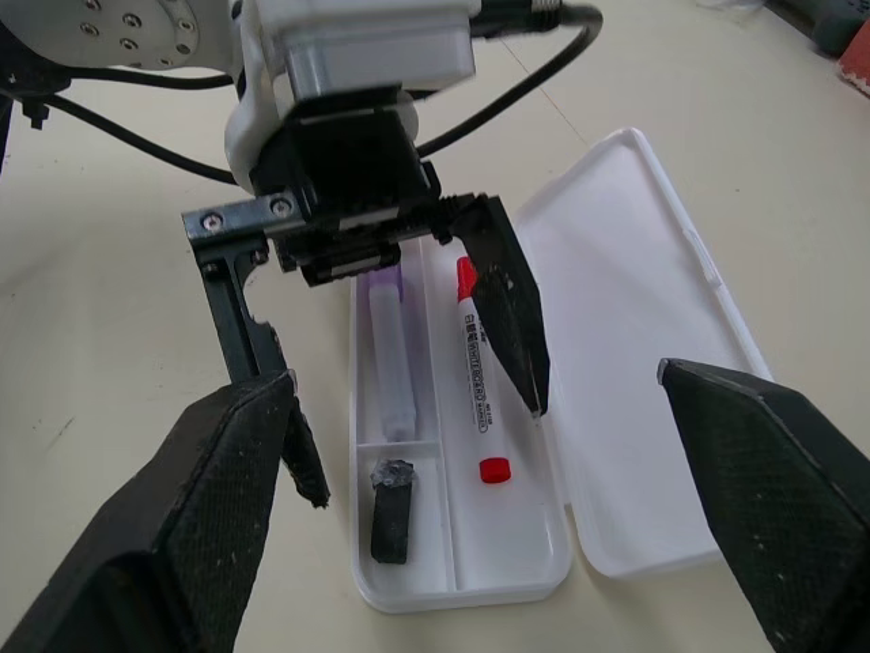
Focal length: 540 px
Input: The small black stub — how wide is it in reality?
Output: 0.6 inches.
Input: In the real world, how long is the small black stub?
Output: 1.6 inches.
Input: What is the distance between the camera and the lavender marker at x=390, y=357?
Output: 10.1 inches.
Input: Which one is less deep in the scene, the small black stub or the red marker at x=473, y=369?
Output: The small black stub.
